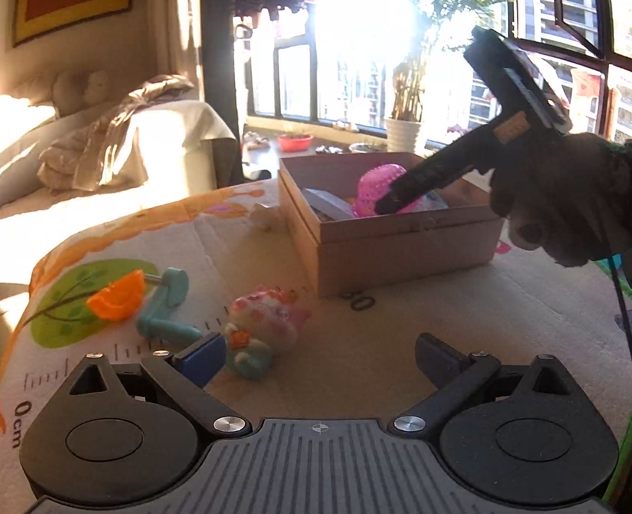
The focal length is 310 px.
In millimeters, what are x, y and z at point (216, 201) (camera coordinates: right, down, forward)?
(-145, -81, 427)

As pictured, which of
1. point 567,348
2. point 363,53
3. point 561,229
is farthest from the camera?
point 363,53

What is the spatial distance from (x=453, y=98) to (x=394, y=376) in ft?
7.570

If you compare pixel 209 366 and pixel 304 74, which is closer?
pixel 209 366

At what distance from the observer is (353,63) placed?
8.277ft

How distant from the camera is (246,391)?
0.180 meters

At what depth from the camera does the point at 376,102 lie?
8.502 ft

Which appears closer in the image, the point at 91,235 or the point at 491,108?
the point at 91,235

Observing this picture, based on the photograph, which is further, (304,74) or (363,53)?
(304,74)

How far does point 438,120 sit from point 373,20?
1164mm

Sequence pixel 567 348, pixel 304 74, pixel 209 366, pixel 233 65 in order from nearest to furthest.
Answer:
pixel 209 366 → pixel 567 348 → pixel 233 65 → pixel 304 74

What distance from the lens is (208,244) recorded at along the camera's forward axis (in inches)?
13.10

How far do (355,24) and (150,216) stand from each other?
2.871m

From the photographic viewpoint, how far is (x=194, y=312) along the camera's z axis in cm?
24.1

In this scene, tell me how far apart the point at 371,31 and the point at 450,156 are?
285.4cm

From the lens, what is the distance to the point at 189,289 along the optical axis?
0.265m

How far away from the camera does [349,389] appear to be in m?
0.181

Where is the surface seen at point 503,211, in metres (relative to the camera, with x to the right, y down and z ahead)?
(0.149, -0.037, 0.210)

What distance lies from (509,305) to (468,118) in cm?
215.0

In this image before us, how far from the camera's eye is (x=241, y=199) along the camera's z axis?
42.8 cm

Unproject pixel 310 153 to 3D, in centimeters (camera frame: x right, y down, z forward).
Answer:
(-5.3, -93.5, 267.5)

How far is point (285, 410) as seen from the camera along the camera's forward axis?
0.169 meters

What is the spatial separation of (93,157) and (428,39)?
2003mm
